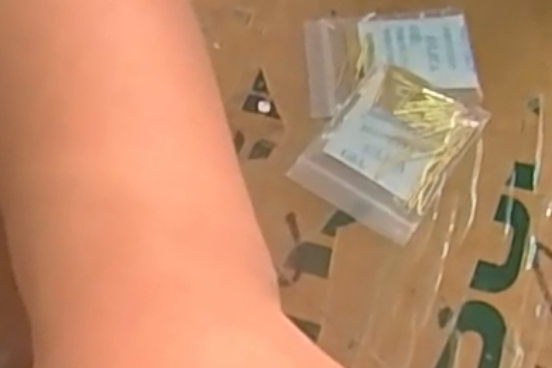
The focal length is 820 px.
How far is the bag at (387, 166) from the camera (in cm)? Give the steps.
Edge pixels: (430, 86), (344, 214)
Real size ≈ 5.3 cm
Size in pixels = √((430 − 344)² + (214 − 86)²) = 154 px
Depth = focal length × real size ÷ size in pixels = 820 × 5.3 ÷ 154 = 28.2 cm
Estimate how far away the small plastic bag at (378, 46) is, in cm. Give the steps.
Edge pixels: (306, 73), (474, 56)
Real size ≈ 6.3 cm
Size in pixels = √((474 − 306)² + (73 − 56)²) = 169 px
Depth = focal length × real size ÷ size in pixels = 820 × 6.3 ÷ 169 = 30.6 cm
